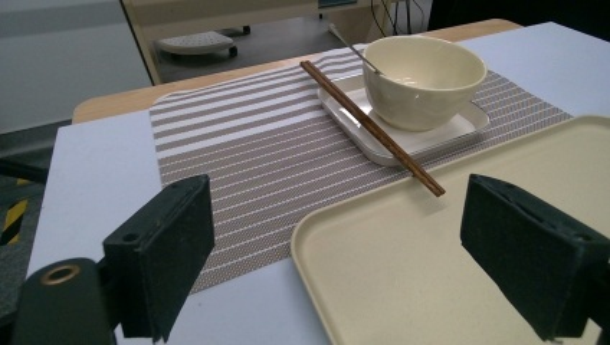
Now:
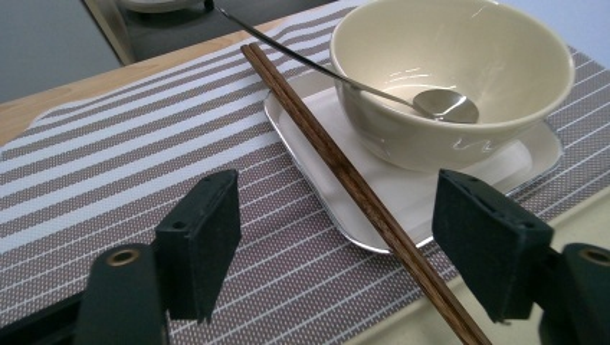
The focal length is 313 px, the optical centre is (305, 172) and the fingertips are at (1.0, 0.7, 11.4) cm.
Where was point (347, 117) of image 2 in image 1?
[370, 97]
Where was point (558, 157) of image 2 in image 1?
[488, 123]
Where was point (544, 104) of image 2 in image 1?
[473, 82]
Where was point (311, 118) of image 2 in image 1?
[347, 98]
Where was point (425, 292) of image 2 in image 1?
[414, 176]
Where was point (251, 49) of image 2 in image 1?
[307, 64]
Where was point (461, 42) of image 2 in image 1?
[434, 63]
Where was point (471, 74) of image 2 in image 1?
[441, 81]
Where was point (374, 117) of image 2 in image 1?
[387, 88]
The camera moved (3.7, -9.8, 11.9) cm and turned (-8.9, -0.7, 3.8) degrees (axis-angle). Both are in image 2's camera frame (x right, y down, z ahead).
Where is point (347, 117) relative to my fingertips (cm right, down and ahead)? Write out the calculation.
In image 1: (370, 97)
Lens distortion: small
With the camera's turn undone = (370, 97) rotated by (8.9, 0.7, -3.8) degrees = (370, 38)
Shift in y = 38 - 117 = -79 px
Pixels from centre = 38 - 172 = -134 px
Depth = (focal length × move down - pixels from centre × move ahead) / shift = (313 × (-9.8) - (-134) × 11.9) / (-79) = (-3067.4 - (-1594.6)) / (-79) = -1472.8 / (-79) = 18.6 cm
Right of the camera = (x - centre x) × depth / focal length = (347 - 305) × 18.6 / 313 = 2.5 cm
Down from the camera = (y - centre y) × depth / focal length = (117 - 172) × 18.6 / 313 = -3.3 cm
Offset = (right, down, depth) - fingertips = (2.5, -3.3, 18.6) - (1.0, 0.7, 11.4) = (1.5, -4.0, 7.2) cm
Between the fingers? no
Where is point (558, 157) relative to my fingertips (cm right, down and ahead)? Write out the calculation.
In image 1: (488, 123)
Lens distortion: small
With the camera's turn undone = (488, 123) rotated by (8.9, 0.7, -3.8) degrees = (495, 58)
Shift in y = 58 - 157 = -99 px
Pixels from centre = 58 - 172 = -114 px
Depth = (focal length × move down - pixels from centre × move ahead) / shift = (313 × (-9.8) - (-114) × 11.9) / (-99) = (-3067.4 - (-1356.6)) / (-99) = -1710.8 / (-99) = 17.3 cm
Right of the camera ≈ 14.2 cm
Down from the camera ≈ -0.9 cm
Offset = (right, down, depth) - fingertips = (14.2, -0.9, 17.3) - (1.0, 0.7, 11.4) = (13.2, -1.6, 5.9) cm
Between the fingers? no
